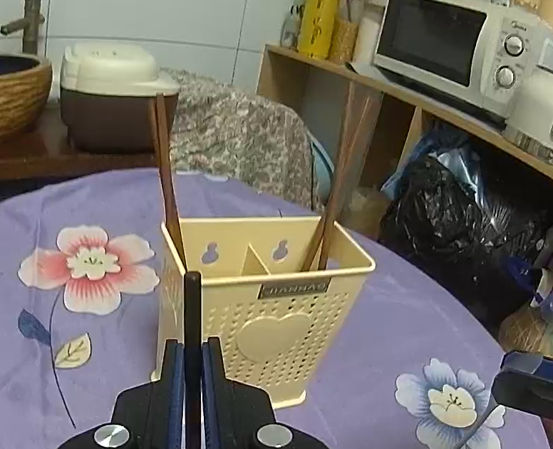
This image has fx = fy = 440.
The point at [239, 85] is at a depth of 138.7 cm.
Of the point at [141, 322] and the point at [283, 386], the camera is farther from the point at [141, 322].
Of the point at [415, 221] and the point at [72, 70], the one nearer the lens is the point at [72, 70].
